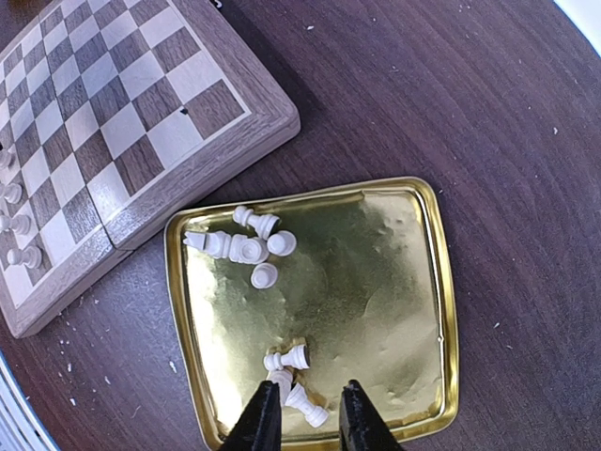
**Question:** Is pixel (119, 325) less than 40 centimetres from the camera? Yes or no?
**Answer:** yes

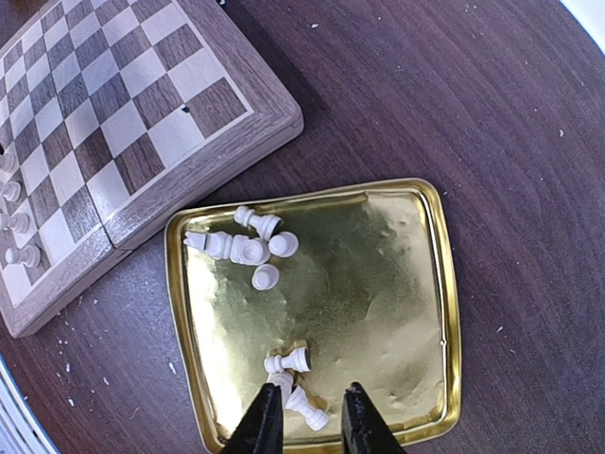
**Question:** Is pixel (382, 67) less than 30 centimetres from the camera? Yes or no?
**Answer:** yes

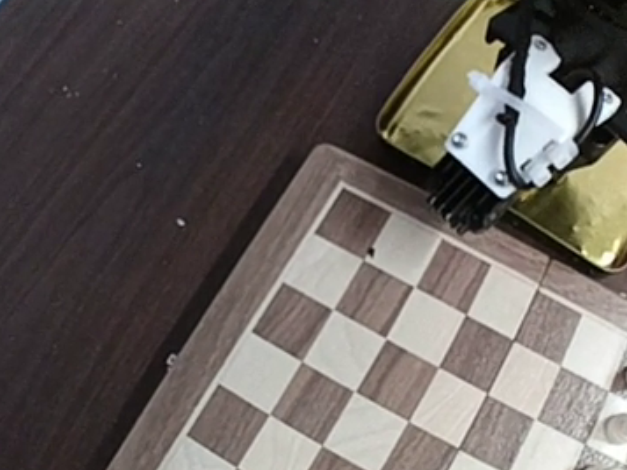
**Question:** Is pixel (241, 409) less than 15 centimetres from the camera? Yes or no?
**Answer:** no

